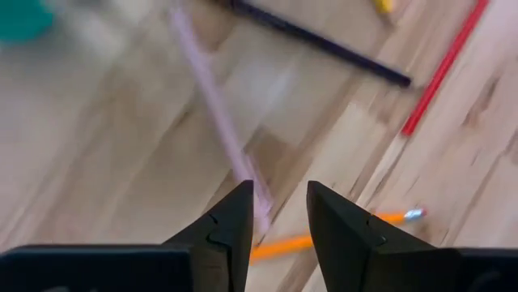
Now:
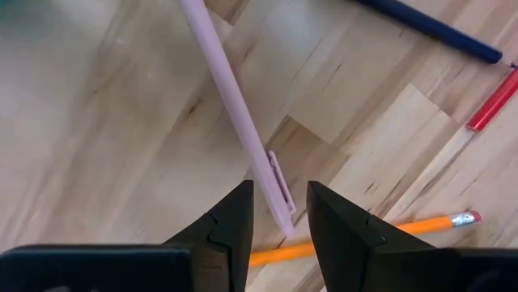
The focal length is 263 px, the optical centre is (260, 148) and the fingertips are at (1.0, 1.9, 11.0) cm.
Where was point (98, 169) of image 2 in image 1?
[96, 171]
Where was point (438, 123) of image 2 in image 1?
[378, 132]
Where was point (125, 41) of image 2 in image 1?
[129, 67]
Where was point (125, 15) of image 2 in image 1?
[131, 48]
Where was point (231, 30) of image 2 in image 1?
[212, 59]
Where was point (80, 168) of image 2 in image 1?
[80, 171]
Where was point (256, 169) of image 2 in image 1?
[236, 170]
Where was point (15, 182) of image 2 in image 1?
[14, 185]
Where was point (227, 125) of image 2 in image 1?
[210, 133]
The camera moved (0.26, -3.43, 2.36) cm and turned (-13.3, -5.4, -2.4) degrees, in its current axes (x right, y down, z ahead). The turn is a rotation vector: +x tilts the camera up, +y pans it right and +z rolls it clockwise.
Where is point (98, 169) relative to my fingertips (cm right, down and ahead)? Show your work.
Same point in image 1: (96, 171)
Lens distortion: small
With the camera's turn undone = (96, 171) rotated by (13.3, 5.4, 2.4) degrees = (128, 104)
Parallax in y = 104 − 169 = -65 px
Pixels from centre = 104 − 148 = -44 px
Depth = (focal length × move down − pixels from centre × move ahead) ÷ parallax = (263 × (-3.43) − (-44) × 2.36) ÷ (-65) = (-902.09 − (-103.84)) ÷ (-65) = -798.25 ÷ (-65) = 12.3 cm
Right of the camera = (x − centre x) × depth ÷ focal length = (98 − 260) × 12.3 ÷ 263 = -7.6 cm
Down from the camera = (y − centre y) × depth ÷ focal length = (169 − 148) × 12.3 ÷ 263 = 1.0 cm
Offset = (right, down, depth) − fingertips = (-7.6, 1.0, 12.3) − (1.0, 1.9, 11.0) = (-8.6, -0.9, 1.3) cm
Between the fingers? no
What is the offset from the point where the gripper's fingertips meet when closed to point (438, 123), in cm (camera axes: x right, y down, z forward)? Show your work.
Same point in image 1: (378, 132)
Lens distortion: small
With the camera's turn undone = (378, 132) rotated by (13.3, 5.4, 2.4) degrees = (417, 72)
Parallax in y = 72 − 123 = -51 px
Pixels from centre = 72 − 148 = -76 px
Depth = (focal length × move down − pixels from centre × move ahead) ÷ parallax = (263 × (-3.43) − (-76) × 2.36) ÷ (-51) = (-902.09 − (-179.36)) ÷ (-51) = -722.73 ÷ (-51) = 14.2 cm
Right of the camera = (x − centre x) × depth ÷ focal length = (438 − 260) × 14.2 ÷ 263 = 9.6 cm
Down from the camera = (y − centre y) × depth ÷ focal length = (123 − 148) × 14.2 ÷ 263 = -1.3 cm
Offset = (right, down, depth) − fingertips = (9.6, -1.3, 14.2) − (1.0, 1.9, 11.0) = (8.6, -3.2, 3.2) cm
Between the fingers? no
